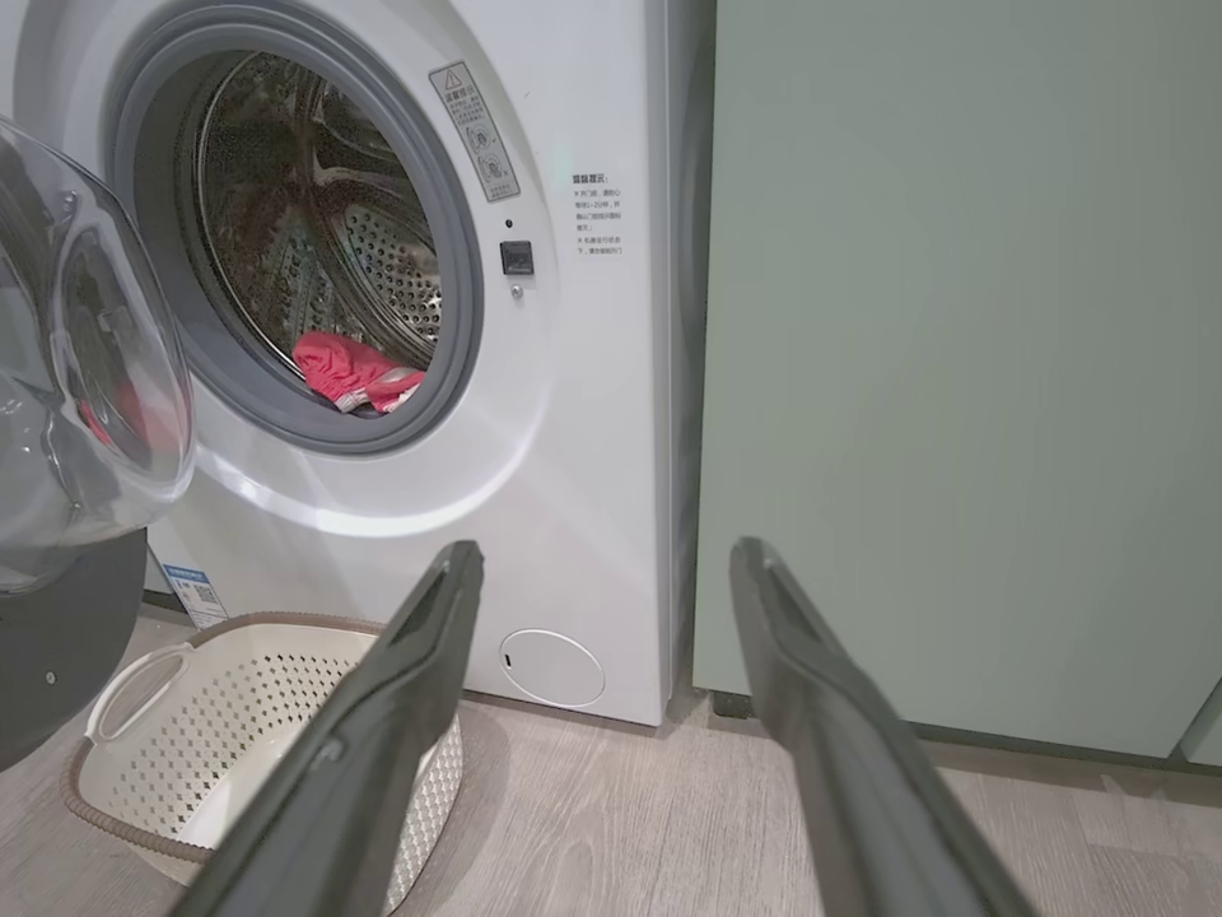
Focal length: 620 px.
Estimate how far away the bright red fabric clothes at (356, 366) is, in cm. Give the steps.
Physical size: about 7.6 cm
Edge pixels: (337, 407), (367, 344)
Size in the image = sqrt((367 - 337)^2 + (407 - 344)^2) = 70 px
Distance = focal length * physical size / size in the image = 620 * 7.6 / 70 = 67.3 cm
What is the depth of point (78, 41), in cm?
44.5
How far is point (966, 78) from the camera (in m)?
0.328
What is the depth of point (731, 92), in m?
0.359
